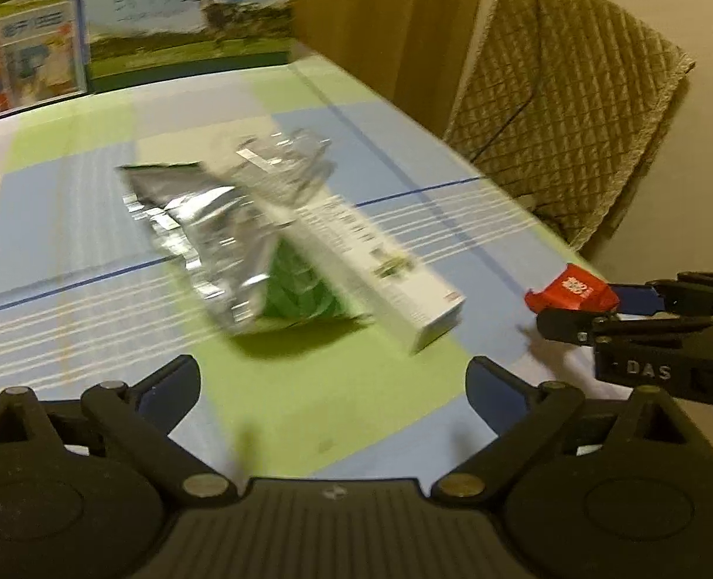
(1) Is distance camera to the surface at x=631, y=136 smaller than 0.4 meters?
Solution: No
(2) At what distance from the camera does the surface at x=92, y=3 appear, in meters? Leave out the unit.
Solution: 0.341
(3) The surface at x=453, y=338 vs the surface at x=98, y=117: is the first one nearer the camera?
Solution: Yes
